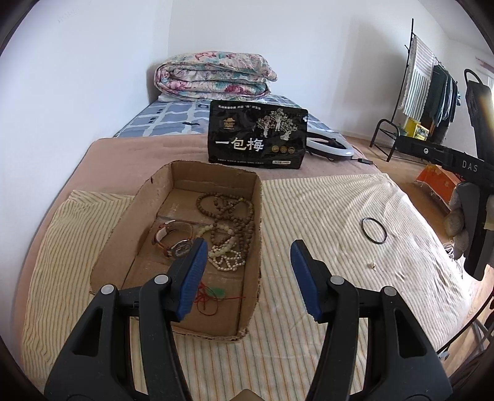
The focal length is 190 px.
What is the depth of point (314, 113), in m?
1.70
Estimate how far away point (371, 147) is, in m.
1.75
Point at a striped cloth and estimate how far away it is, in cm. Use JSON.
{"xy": [328, 224], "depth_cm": 32.6}
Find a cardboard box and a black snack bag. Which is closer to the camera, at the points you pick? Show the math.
Cardboard box: at (129, 259), depth ≈ 20.9 cm
Black snack bag: at (253, 134), depth ≈ 42.8 cm
Compare the depths: 20.9 < 42.8
Closer to the camera: cardboard box
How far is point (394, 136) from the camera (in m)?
1.49
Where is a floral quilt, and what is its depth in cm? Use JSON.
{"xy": [218, 76], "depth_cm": 96.3}
